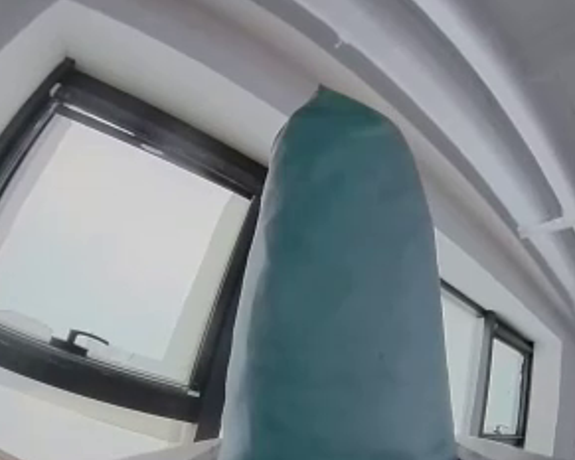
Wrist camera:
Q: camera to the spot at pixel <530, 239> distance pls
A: 136.4 centimetres
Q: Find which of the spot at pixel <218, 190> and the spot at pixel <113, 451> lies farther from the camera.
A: The spot at pixel <218, 190>
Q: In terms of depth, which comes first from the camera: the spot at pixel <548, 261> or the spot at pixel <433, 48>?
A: The spot at pixel <433, 48>
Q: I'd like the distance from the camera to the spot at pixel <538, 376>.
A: 186.7 centimetres
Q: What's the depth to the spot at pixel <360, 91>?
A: 107.8 centimetres
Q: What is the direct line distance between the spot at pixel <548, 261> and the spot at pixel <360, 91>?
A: 151.7 centimetres
